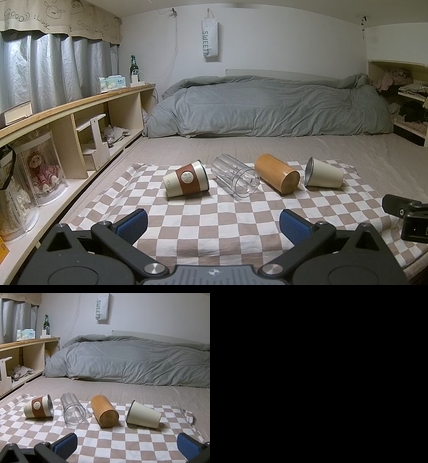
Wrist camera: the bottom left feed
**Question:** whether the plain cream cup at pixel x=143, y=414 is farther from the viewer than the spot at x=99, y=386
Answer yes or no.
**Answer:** No.

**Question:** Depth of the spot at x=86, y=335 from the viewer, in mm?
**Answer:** 1483 millimeters.

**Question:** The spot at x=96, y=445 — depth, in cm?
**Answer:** It's roughly 39.7 centimeters from the lens.

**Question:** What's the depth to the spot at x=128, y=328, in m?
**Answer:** Somewhere near 1.513 meters.

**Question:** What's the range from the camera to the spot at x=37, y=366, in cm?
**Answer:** Maybe 134.1 centimeters.

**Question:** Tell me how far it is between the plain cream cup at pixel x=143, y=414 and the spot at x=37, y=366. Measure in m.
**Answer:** Somewhere around 1.180 meters.

